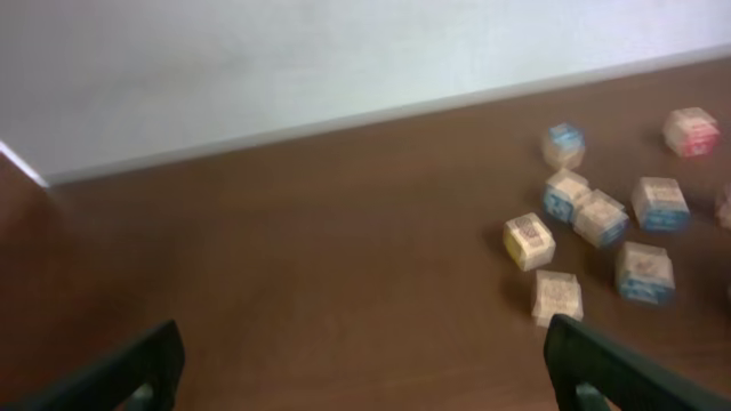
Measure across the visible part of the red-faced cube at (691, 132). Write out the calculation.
Real size ≈ 5.4 cm
Endpoints: (688, 109), (694, 154)
Apparent size = √((694 − 688)² + (154 − 109)²) = 45 px
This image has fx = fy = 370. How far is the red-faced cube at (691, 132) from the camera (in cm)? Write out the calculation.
Depth = focal length × real size / apparent size = 370 × 5.4 / 45 = 44.4 cm
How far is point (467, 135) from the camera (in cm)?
51.6
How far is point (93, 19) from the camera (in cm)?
45.2
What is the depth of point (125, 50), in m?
0.48
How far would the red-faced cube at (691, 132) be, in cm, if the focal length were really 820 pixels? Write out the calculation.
Depth = focal length × real size / apparent size = 820 × 5.4 / 45 = 98.4 cm
